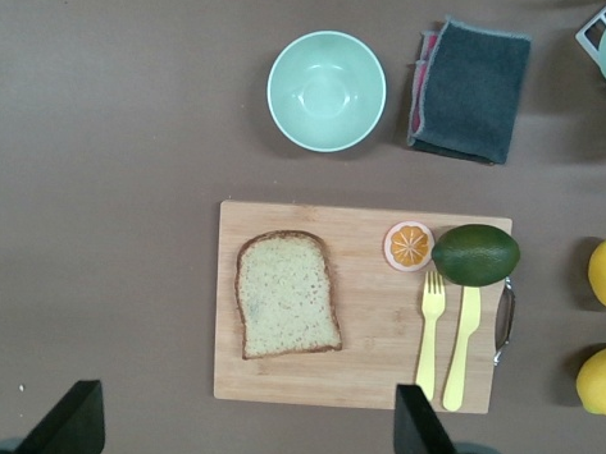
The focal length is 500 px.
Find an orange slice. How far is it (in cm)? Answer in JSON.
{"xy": [409, 239], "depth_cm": 55.8}
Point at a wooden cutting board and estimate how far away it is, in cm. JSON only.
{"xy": [378, 297], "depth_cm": 57.1}
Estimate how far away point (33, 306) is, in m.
0.594
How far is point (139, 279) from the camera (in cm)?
58.7
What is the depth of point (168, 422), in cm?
60.9
